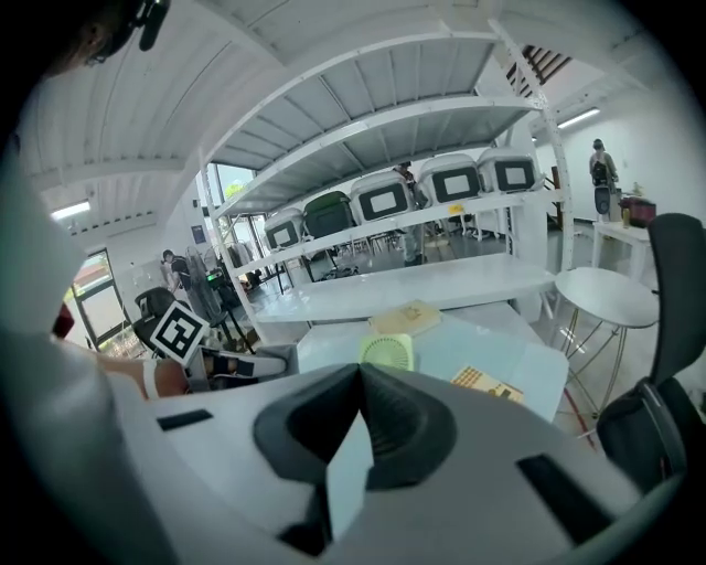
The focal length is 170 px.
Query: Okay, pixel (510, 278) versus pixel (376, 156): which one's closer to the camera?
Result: pixel (510, 278)
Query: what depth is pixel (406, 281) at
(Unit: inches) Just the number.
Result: 40.9
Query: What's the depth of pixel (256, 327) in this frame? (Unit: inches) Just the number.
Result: 44.8
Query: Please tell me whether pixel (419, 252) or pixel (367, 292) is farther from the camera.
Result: pixel (419, 252)
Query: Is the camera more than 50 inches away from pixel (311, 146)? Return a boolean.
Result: false
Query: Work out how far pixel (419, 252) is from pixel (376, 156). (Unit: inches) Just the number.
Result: 79.4
